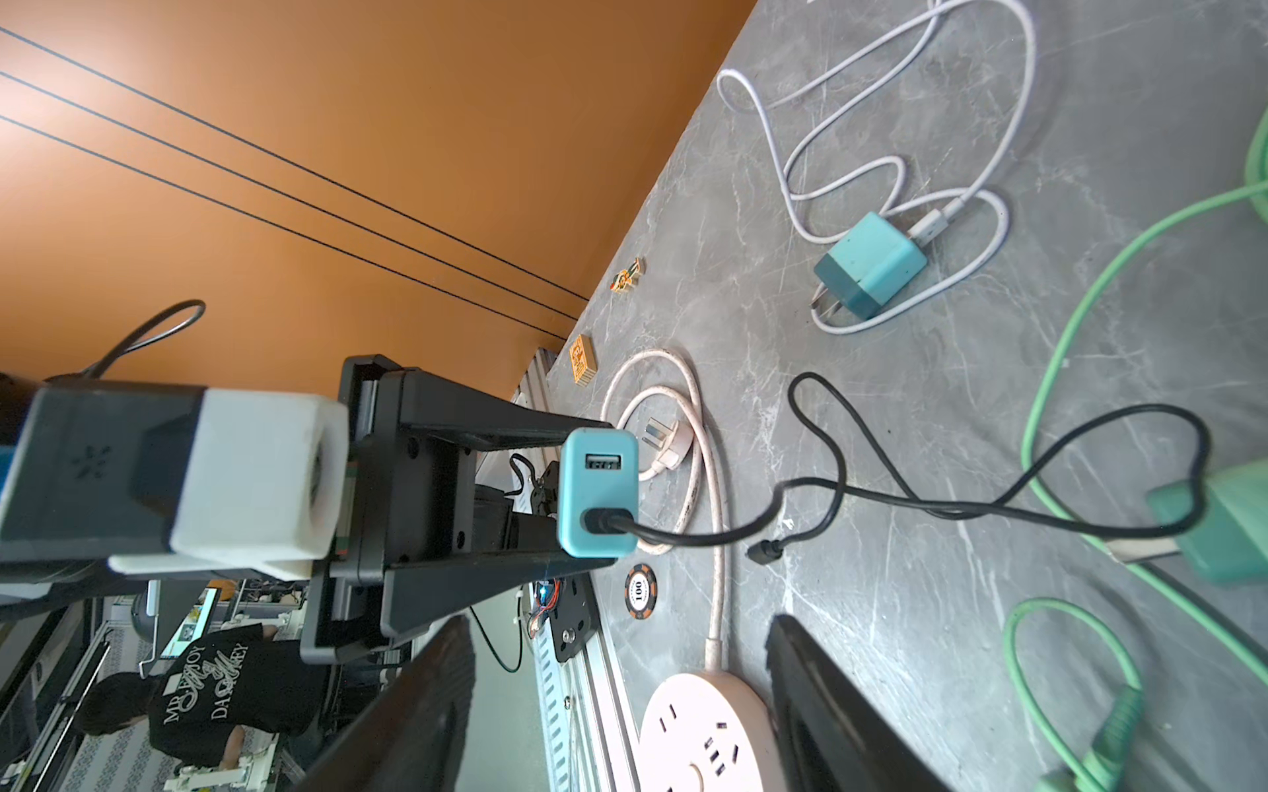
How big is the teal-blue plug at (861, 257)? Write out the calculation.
Real size ≈ 4.3 cm
Edges: (842, 238), (897, 292)
Size in the image = √((897 - 842)² + (292 - 238)²) = 77 px
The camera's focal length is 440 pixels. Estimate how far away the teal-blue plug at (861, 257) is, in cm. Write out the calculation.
Distance = focal length · real size / size in the image = 440 · 4.3 / 77 = 24.6 cm
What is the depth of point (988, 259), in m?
0.228
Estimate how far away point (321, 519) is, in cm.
9.8
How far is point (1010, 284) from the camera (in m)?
0.218
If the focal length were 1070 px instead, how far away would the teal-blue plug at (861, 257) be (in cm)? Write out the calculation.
Distance = focal length · real size / size in the image = 1070 · 4.3 / 77 = 59.8 cm
